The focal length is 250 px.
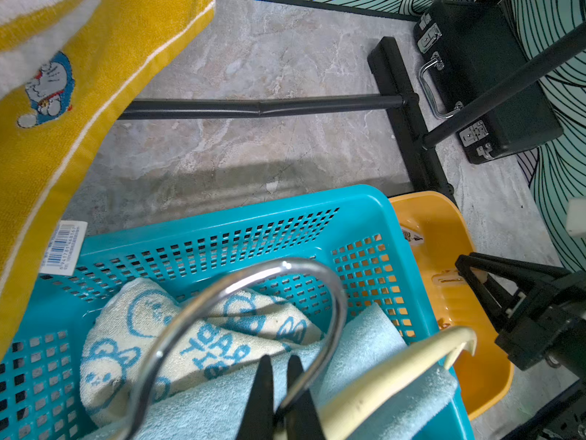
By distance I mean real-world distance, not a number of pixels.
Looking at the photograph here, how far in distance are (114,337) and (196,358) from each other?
70 millimetres

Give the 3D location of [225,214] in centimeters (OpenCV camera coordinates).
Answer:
(-5.7, -0.4, 20.2)

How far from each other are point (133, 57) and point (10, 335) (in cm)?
20.0

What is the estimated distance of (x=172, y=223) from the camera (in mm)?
184

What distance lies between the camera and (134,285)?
20.8cm

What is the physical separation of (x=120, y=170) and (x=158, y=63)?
12.3cm

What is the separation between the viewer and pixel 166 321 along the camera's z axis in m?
0.199

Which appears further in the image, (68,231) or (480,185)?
(480,185)

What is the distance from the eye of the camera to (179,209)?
28.6cm

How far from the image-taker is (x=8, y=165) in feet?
0.466

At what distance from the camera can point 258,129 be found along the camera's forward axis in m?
0.349

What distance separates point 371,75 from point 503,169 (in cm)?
32.9

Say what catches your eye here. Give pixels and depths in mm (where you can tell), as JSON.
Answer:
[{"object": "light-blue towel", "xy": [222, 396], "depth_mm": 202}, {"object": "bunny towel", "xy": [141, 328], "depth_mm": 198}, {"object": "cream hanger", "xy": [389, 374]}, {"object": "teal basket", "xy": [237, 228], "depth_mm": 210}]

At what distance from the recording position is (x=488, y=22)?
0.518 metres

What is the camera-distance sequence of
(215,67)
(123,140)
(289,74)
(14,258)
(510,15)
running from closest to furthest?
1. (14,258)
2. (123,140)
3. (215,67)
4. (289,74)
5. (510,15)

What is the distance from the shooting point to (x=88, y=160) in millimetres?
185

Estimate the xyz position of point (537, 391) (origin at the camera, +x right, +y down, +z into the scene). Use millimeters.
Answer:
(388, 255, 409)

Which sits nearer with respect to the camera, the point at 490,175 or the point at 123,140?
the point at 123,140
